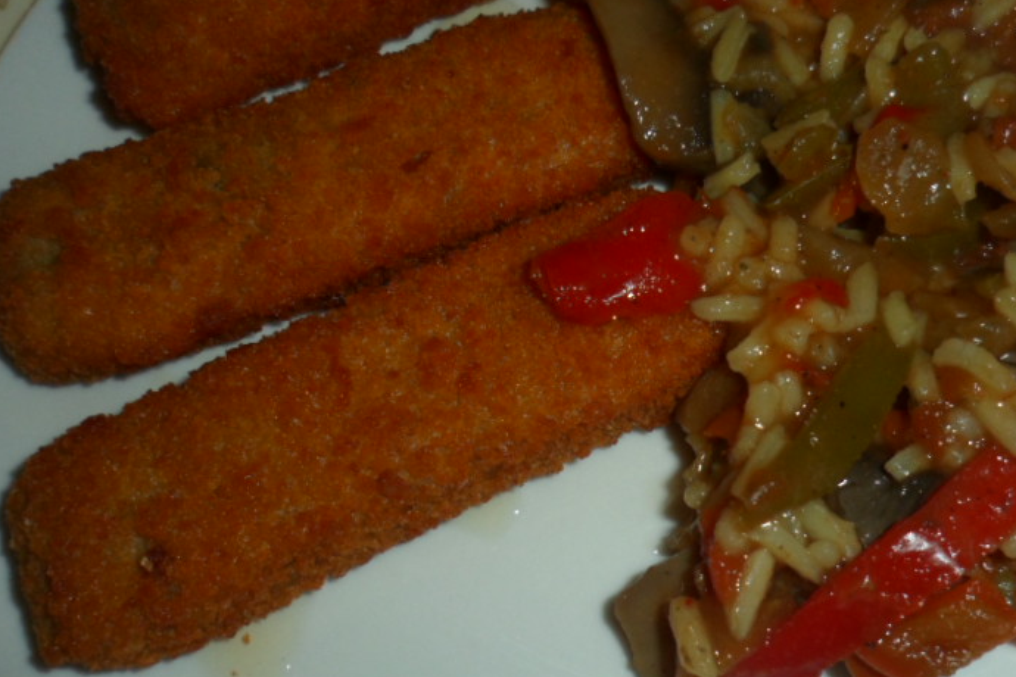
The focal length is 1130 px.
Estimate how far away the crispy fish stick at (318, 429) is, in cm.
14.4
